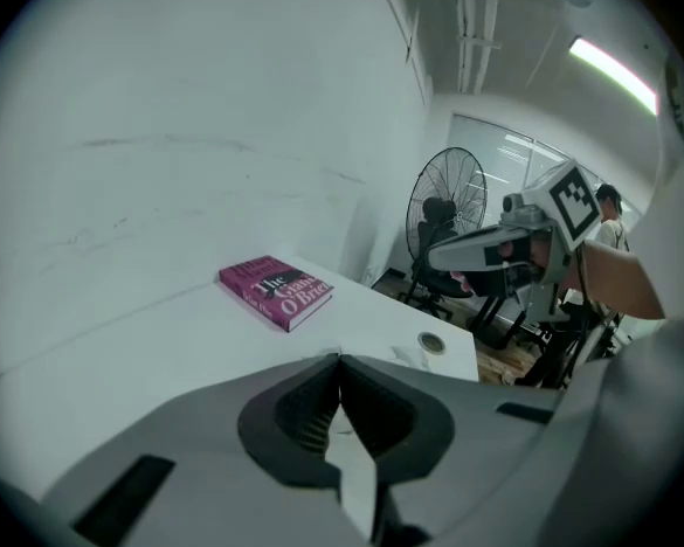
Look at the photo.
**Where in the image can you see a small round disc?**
(432, 343)

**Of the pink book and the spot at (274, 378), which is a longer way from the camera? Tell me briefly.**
Farther: the pink book

